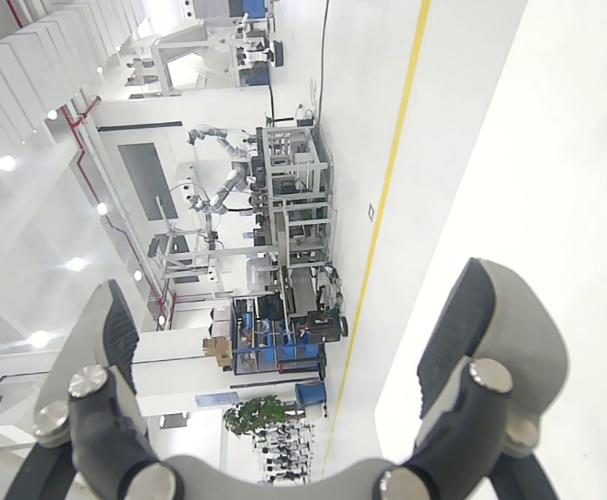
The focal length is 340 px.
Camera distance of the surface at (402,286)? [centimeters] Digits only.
231
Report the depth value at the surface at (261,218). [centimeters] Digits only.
462
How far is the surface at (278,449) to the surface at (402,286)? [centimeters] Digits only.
583
